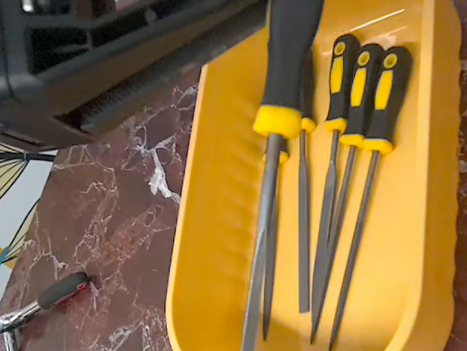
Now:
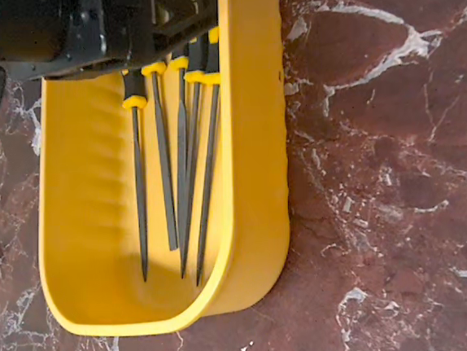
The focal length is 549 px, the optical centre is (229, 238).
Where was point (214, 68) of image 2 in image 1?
[378, 134]
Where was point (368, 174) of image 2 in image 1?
out of view
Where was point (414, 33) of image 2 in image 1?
out of view
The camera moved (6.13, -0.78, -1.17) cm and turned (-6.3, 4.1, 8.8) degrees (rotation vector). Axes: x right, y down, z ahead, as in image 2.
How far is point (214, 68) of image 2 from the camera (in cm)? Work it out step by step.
Same point in image 1: (378, 134)
Lens distortion: small, but non-square pixels can throw off triangulation
Depth ≈ 33.4 cm
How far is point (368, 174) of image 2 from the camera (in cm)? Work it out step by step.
Same point in image 1: out of view, so can't triangulate
Depth ≈ 27.5 cm
